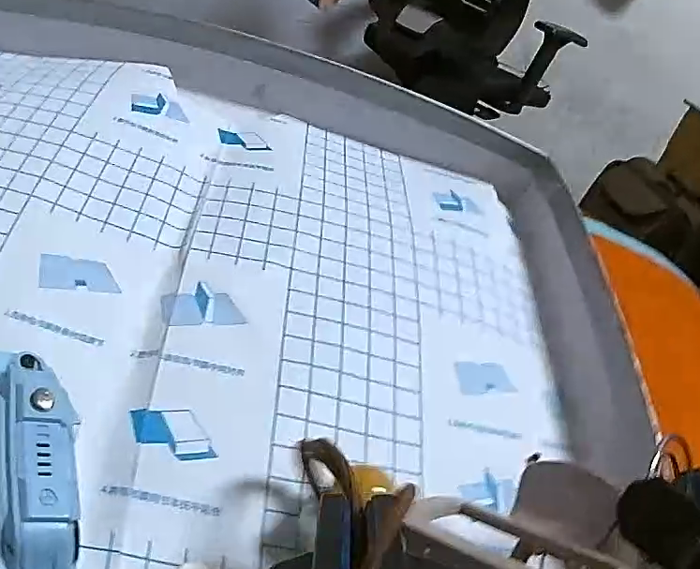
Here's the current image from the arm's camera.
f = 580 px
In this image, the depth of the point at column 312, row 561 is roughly 0.084 m.
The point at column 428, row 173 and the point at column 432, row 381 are 0.128 m apart.
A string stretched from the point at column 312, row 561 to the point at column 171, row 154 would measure 0.179 m.
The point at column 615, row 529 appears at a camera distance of 0.122 m.
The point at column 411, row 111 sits 0.281 m from the camera.
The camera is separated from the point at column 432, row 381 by 0.190 m.
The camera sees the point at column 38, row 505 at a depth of 0.087 m.
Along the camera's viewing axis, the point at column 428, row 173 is 0.282 m out.
